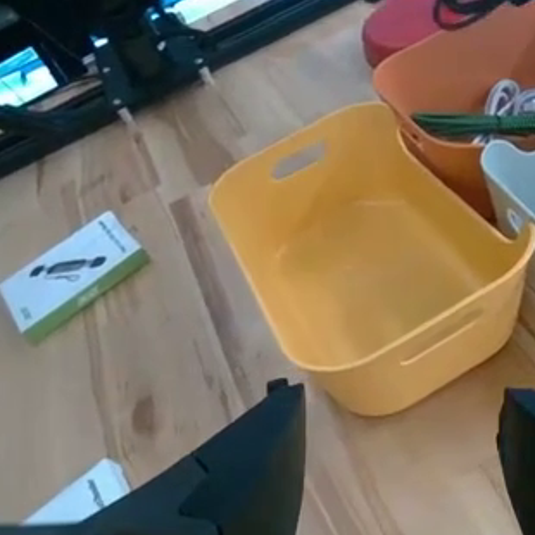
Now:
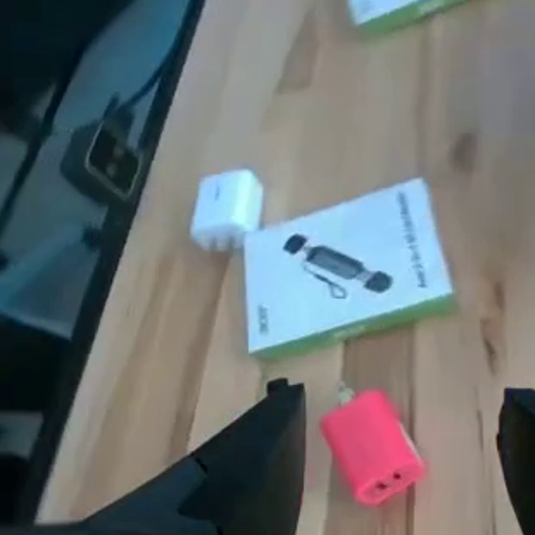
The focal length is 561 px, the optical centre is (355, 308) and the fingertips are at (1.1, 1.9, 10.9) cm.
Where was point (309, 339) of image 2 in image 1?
out of view
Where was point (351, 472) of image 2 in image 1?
out of view
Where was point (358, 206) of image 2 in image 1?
[57, 504]
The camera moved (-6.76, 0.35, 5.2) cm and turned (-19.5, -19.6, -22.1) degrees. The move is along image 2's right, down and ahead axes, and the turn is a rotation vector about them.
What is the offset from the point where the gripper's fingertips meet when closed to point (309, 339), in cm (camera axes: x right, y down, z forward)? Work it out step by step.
Match in image 1: out of view, so can't triangulate
Depth by eye ~ 30.4 cm
Right of the camera = (x - centre x) * depth / focal length = (309 - 355) * 30.4 / 561 = -2.5 cm
Down from the camera = (y - centre y) * depth / focal length = (339 - 308) * 30.4 / 561 = 1.7 cm
Offset = (right, down, depth) - fingertips = (-2.5, 1.7, 30.4) - (1.1, 1.9, 10.9) = (-3.6, -0.2, 19.5) cm
Between the fingers? no
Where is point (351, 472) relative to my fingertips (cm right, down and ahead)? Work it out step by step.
Match in image 1: out of view, so can't triangulate
Depth by eye ~ 24.2 cm
Right of the camera = (x - centre x) * depth / focal length = (351 - 355) * 24.2 / 561 = -0.2 cm
Down from the camera = (y - centre y) * depth / focal length = (472 - 308) * 24.2 / 561 = 7.1 cm
Offset = (right, down, depth) - fingertips = (-0.2, 7.1, 24.2) - (1.1, 1.9, 10.9) = (-1.3, 5.2, 13.3) cm
Between the fingers? no
